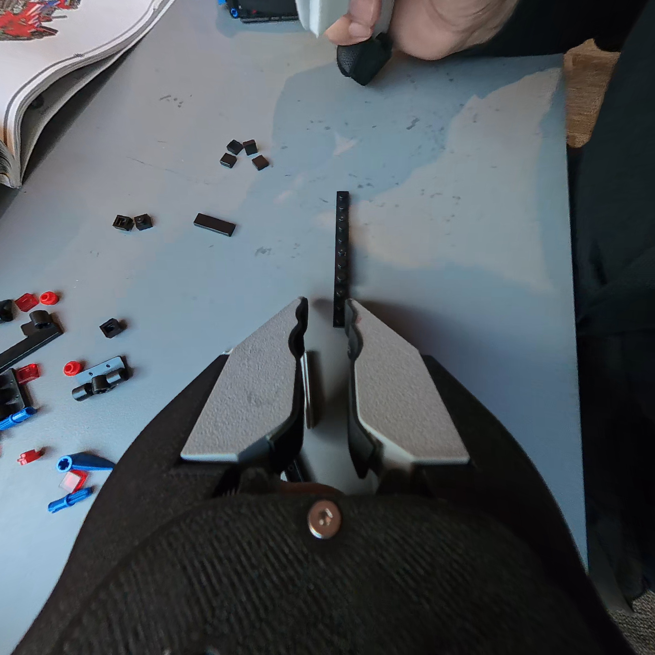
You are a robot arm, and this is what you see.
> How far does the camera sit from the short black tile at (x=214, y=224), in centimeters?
Approximately 16.7 centimeters
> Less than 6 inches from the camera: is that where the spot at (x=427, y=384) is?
Yes
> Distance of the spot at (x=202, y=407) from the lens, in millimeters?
Approximately 76 millimeters
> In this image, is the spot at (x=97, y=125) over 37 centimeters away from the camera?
No
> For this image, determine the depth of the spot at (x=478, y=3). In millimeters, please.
Approximately 151 millimeters
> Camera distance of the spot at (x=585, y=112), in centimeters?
Approximately 107.0 centimeters
